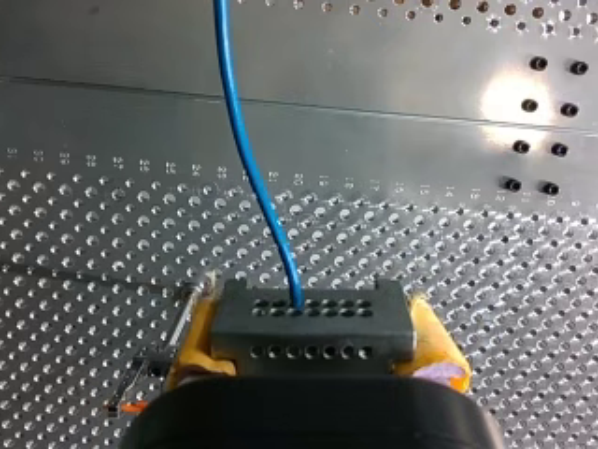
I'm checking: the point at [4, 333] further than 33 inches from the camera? Nope
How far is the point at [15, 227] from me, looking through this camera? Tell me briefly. Roughly 17.8 inches from the viewpoint.
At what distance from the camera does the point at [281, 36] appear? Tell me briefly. 16.2 inches or so.
